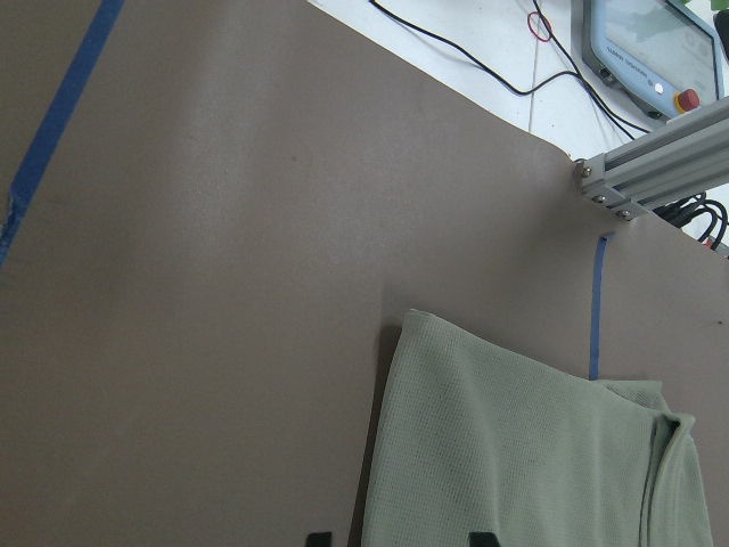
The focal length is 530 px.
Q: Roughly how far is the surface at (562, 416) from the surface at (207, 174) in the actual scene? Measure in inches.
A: 11.6 inches
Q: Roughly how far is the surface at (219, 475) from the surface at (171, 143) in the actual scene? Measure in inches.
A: 6.9 inches
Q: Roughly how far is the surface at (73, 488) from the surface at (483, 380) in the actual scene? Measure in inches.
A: 9.6 inches
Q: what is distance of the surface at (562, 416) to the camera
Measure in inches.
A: 15.2 inches
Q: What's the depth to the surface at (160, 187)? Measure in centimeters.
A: 28.0 centimeters
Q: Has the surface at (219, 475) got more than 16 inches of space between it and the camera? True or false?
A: false
